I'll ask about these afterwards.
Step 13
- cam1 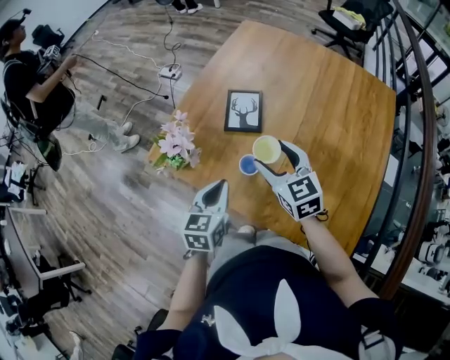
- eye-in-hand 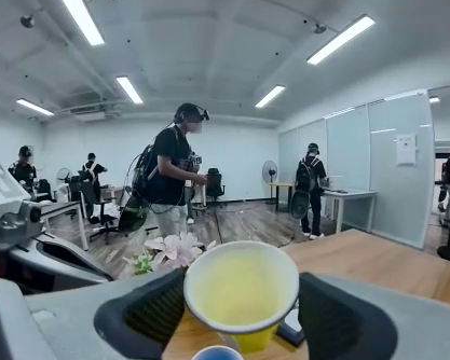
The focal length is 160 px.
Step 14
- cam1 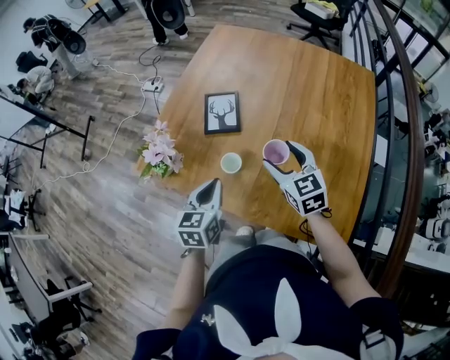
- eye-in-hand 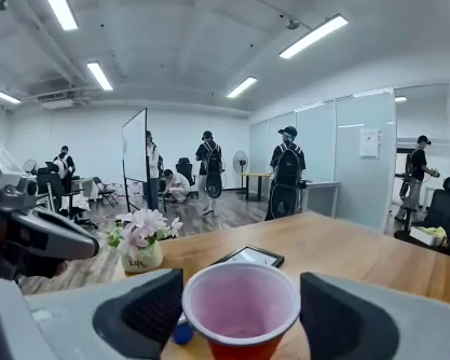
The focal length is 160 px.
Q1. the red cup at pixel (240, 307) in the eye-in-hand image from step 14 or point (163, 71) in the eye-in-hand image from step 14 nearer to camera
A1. The red cup at pixel (240, 307) in the eye-in-hand image from step 14 is in front.

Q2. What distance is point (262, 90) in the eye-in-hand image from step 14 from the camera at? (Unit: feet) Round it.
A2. Roughly 16 ft.

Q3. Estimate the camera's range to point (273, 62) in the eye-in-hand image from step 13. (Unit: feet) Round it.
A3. Close to 11 ft.

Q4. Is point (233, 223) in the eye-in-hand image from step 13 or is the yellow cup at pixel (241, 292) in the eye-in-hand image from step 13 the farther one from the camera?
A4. Point (233, 223) in the eye-in-hand image from step 13 is the more distant one.

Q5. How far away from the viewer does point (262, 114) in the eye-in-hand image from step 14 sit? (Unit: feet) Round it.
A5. 17 ft.

